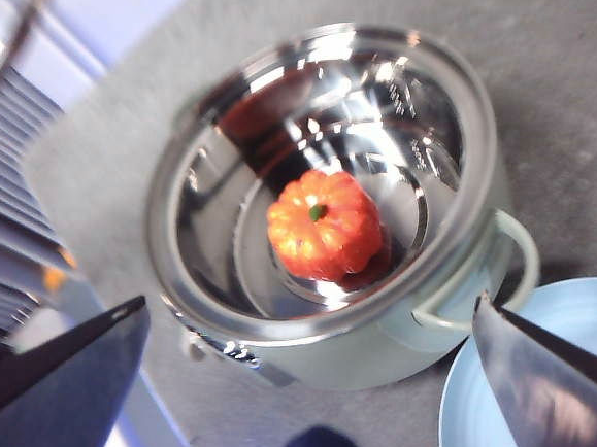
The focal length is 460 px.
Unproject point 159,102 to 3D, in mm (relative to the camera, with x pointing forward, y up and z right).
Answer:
(641, 166, -190)

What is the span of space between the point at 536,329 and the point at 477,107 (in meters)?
0.189

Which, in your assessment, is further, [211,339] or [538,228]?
[538,228]

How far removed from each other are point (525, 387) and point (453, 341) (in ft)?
0.686

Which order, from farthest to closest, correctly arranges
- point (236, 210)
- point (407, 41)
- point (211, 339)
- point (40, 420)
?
point (236, 210) > point (407, 41) > point (211, 339) > point (40, 420)

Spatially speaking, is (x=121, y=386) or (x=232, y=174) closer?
(x=121, y=386)

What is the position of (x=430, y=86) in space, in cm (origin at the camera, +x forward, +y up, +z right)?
(30.7, 9.2, 8.8)

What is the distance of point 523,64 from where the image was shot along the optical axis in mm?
422

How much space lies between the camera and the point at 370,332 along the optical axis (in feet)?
0.783

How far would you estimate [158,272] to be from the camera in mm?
297

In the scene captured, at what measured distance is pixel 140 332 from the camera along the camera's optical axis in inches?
4.29

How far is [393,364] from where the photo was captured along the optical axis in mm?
282

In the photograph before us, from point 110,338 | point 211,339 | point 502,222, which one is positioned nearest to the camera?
point 110,338

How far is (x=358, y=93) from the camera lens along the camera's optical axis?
36.0 cm

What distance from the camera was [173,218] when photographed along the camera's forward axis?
32.1cm

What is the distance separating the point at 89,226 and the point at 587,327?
52.5 centimetres

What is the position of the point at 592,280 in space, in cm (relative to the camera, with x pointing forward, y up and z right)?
(29.5, -3.7, 18.9)

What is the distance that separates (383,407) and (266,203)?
18.6 centimetres

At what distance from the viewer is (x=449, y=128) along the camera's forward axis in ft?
0.991

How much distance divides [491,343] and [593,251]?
0.273m

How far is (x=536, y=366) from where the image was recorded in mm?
93

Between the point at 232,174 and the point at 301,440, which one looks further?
the point at 232,174

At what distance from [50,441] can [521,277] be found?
0.328 metres
